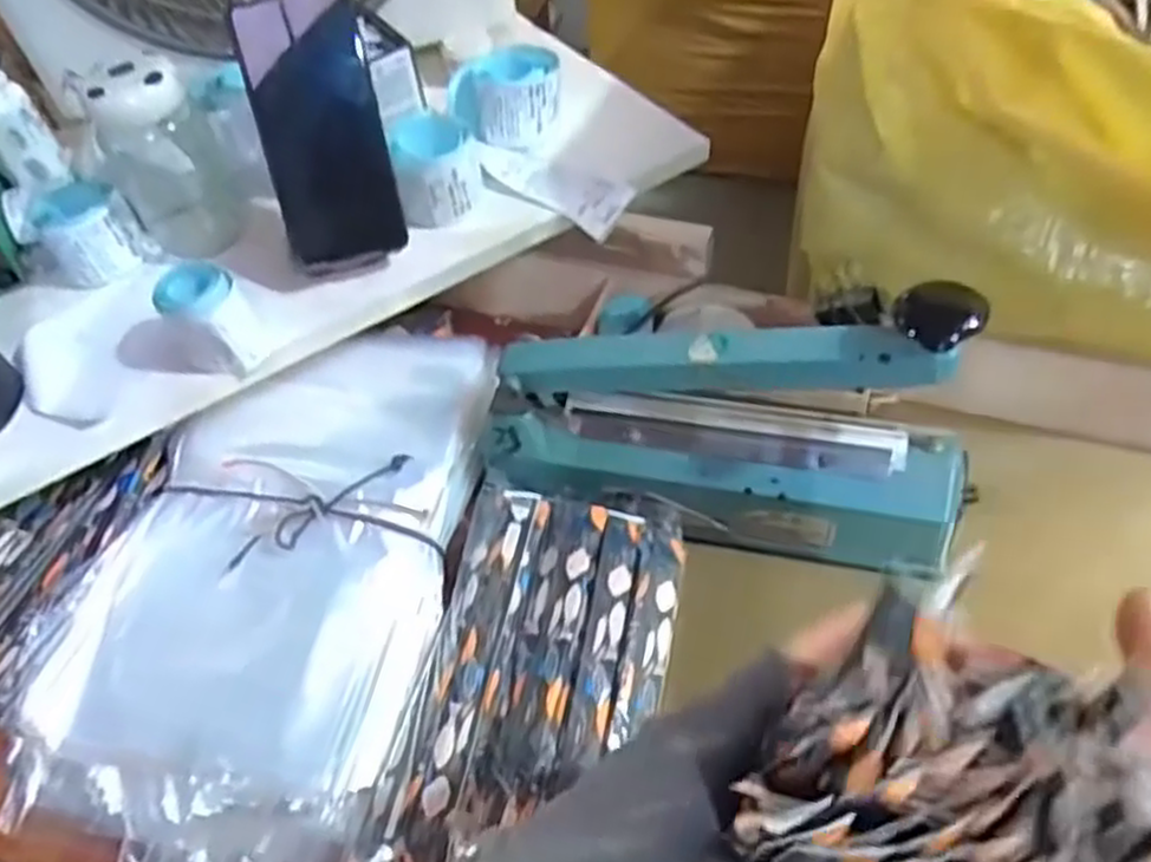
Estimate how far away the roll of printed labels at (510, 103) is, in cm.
67.8
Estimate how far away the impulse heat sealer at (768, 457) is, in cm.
52.8
